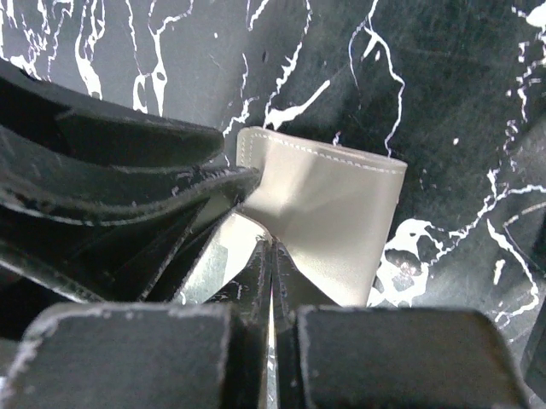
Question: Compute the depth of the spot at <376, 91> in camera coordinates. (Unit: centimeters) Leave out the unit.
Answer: 13.3

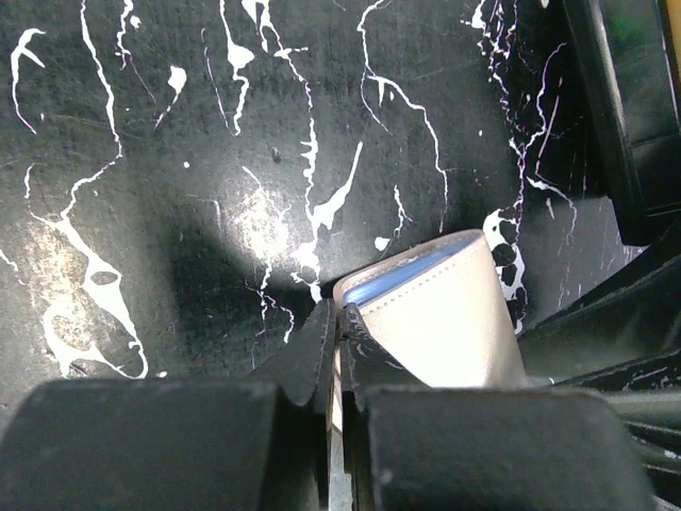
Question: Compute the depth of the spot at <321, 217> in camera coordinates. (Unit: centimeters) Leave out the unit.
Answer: 15.3

